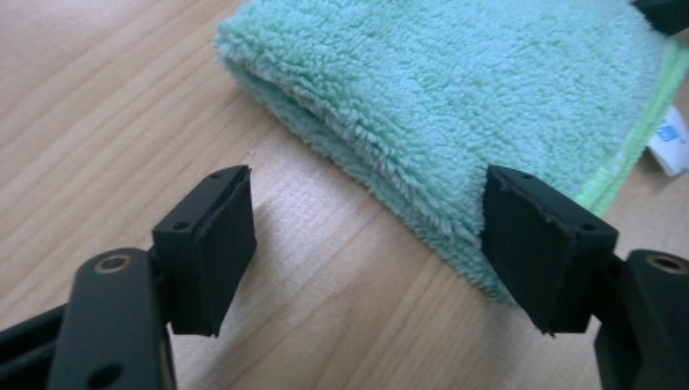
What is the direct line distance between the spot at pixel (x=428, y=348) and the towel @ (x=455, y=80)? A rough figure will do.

8 cm

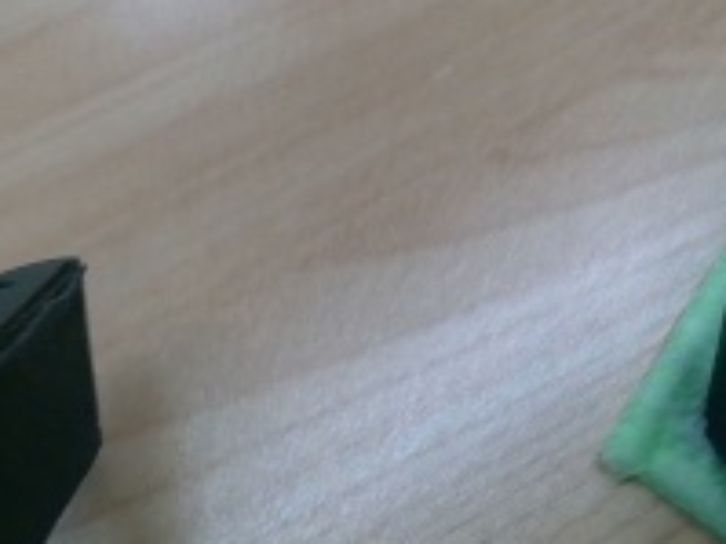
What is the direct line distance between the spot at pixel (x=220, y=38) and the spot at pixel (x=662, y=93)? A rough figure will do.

7 cm

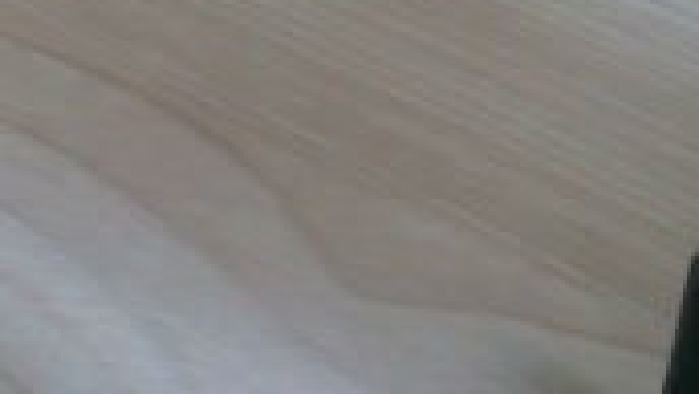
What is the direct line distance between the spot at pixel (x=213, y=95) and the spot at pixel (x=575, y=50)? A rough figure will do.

5 cm

